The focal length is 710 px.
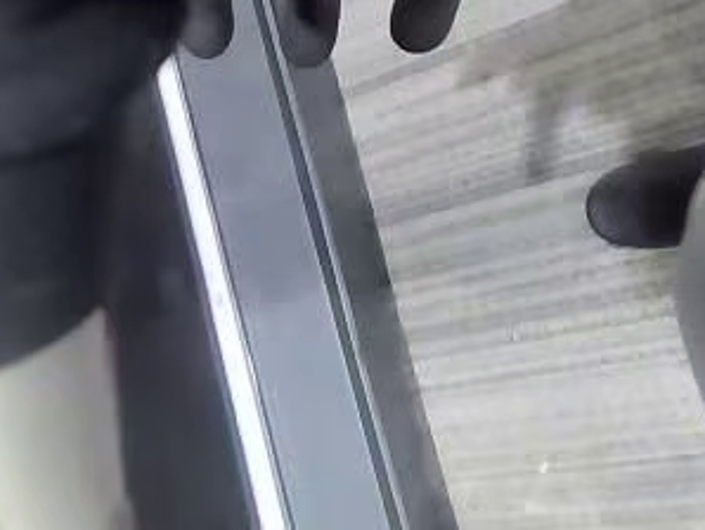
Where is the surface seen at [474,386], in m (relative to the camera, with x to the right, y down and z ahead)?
(0.096, 0.098, 0.642)

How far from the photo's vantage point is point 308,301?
517mm

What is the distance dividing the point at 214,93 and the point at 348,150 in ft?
0.548

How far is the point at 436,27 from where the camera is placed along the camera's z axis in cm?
16.5

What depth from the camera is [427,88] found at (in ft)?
2.077

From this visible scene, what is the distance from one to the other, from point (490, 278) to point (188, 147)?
274mm

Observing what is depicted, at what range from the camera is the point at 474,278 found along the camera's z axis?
0.635m

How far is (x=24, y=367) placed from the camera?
0.068 metres

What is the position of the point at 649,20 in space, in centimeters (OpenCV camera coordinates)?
(22.2, -18.8, 58.3)

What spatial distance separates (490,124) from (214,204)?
0.247 metres

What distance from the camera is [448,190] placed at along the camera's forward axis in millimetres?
636

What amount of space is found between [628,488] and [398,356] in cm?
18.9

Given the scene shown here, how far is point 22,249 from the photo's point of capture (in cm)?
6.1

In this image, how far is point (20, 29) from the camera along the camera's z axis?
0.164 ft

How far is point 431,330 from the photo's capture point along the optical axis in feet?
2.128

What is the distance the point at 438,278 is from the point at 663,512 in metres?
0.229

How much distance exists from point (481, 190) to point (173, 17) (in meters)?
0.577

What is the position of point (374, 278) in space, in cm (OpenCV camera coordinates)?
(1.7, 1.0, 62.2)
